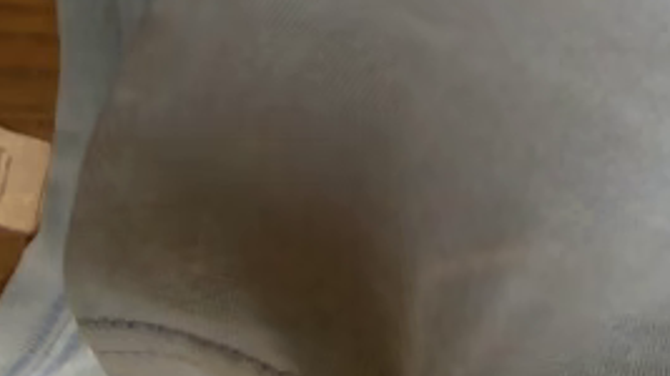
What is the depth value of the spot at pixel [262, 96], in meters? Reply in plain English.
That's 0.189m.
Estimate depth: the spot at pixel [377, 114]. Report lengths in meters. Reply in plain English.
That's 0.192m.
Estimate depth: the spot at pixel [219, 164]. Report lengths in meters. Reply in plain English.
The spot at pixel [219, 164] sits about 0.196m away.
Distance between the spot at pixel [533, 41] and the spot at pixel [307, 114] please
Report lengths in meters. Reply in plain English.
Estimated: 0.055m.
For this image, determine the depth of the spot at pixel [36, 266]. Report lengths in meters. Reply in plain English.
I'd say 0.217m.
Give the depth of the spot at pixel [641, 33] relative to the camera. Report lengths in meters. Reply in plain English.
It's 0.185m away.
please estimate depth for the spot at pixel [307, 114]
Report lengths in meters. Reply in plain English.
I'd estimate 0.191m.
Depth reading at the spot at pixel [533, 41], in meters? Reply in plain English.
0.186m, roughly.
